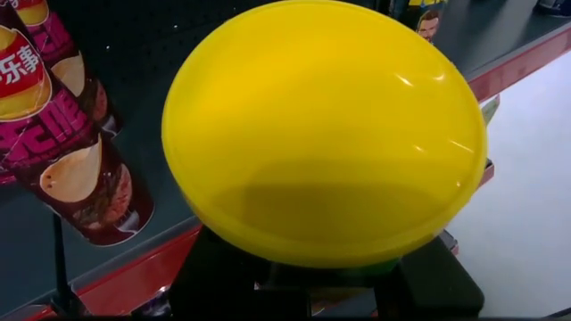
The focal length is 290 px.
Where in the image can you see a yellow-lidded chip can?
(326,134)

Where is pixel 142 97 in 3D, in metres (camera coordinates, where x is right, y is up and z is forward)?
(-0.206, 0.099, 0.414)

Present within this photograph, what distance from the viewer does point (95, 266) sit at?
24.0 centimetres

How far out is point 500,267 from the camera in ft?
3.68

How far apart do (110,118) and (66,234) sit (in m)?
0.14

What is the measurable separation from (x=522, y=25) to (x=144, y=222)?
0.61 metres

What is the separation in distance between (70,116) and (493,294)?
1.38m

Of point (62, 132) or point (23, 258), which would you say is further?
point (23, 258)

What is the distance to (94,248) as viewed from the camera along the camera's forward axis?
0.822 feet

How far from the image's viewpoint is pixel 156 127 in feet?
1.19

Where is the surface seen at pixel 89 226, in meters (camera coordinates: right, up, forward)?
(-0.153, -0.046, 0.225)

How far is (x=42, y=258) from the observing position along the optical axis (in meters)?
0.25

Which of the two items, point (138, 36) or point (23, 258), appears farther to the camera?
point (138, 36)

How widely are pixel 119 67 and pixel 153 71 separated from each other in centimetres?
4.7

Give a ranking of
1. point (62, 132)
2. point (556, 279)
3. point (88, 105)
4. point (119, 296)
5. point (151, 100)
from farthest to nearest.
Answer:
point (556, 279) > point (151, 100) > point (88, 105) > point (119, 296) > point (62, 132)

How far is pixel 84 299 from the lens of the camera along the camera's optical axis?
0.744 feet

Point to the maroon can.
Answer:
(77, 169)

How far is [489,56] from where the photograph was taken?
0.41 metres

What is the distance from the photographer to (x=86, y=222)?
0.22 metres
